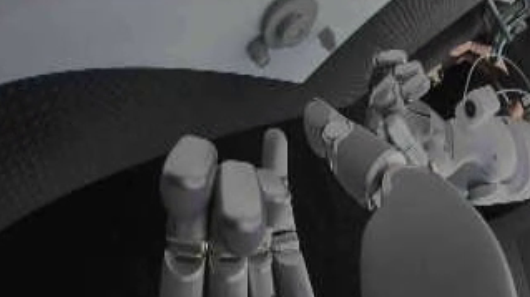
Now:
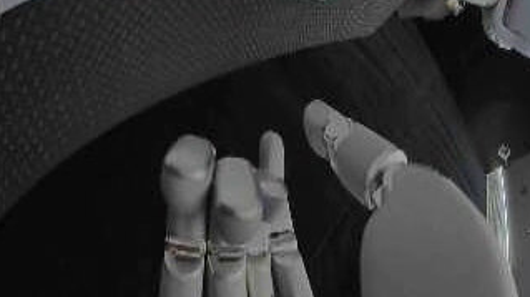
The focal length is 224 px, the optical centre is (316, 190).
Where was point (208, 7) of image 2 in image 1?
[184, 93]
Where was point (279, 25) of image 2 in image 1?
[255, 106]
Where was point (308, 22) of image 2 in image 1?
[283, 103]
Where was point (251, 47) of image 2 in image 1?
[226, 124]
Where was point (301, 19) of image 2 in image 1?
[277, 101]
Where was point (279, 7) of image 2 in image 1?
[256, 92]
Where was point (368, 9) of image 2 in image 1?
[344, 89]
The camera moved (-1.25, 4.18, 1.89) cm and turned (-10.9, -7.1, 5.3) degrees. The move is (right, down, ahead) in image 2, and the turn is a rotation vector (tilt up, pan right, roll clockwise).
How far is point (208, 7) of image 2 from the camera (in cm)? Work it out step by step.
Match in image 1: (184, 93)
Lens distortion: too large to triangulate
Depth by eye: about 18.7 cm
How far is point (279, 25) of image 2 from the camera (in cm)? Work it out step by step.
Match in image 1: (255, 106)
Lens distortion: too large to triangulate
Depth by eye: about 31.6 cm
